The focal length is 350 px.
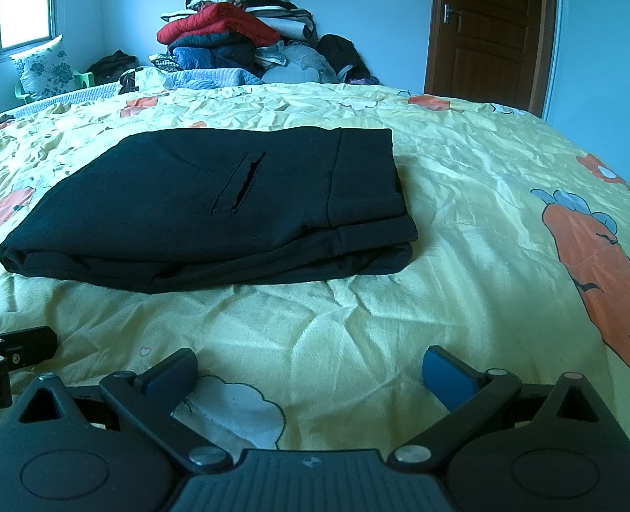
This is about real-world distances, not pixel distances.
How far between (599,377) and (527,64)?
8.891 feet

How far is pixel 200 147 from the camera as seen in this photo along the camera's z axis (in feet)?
0.929

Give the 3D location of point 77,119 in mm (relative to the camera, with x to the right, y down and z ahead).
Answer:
(-501, -296, 579)

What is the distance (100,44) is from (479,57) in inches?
119.07

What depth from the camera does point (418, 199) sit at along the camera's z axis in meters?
0.263

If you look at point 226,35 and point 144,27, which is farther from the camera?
point 144,27

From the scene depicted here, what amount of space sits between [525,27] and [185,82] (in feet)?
7.674

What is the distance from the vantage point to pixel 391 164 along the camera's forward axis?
0.776 feet

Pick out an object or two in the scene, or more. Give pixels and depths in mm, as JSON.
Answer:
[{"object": "pants", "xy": [222, 210], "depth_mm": 207}, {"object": "floral pillow", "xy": [41, 72], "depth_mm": 1524}]

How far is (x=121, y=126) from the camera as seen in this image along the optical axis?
49.1 cm

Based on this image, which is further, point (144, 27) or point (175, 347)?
point (144, 27)

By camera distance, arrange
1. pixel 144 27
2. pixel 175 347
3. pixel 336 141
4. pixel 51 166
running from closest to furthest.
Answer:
1. pixel 175 347
2. pixel 336 141
3. pixel 51 166
4. pixel 144 27

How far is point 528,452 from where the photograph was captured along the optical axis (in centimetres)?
4.9

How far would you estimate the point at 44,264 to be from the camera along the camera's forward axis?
6.91 inches

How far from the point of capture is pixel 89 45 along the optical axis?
2087 millimetres

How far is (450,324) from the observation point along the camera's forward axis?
0.533 ft

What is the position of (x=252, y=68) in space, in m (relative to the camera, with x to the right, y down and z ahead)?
(-0.347, -1.054, 1.742)

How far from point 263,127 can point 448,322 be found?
0.354 metres
